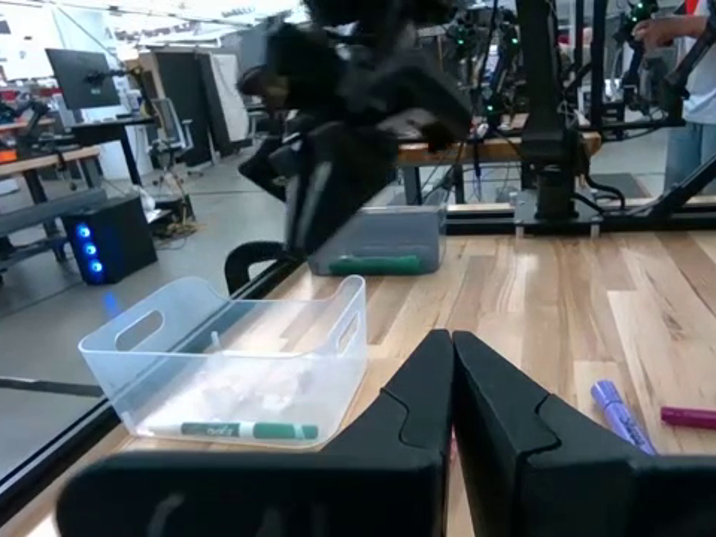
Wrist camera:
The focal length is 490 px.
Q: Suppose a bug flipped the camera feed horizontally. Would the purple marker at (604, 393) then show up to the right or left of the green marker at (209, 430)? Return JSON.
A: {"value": "left"}
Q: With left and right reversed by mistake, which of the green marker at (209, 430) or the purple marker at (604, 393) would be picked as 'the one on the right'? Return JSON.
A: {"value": "the green marker"}
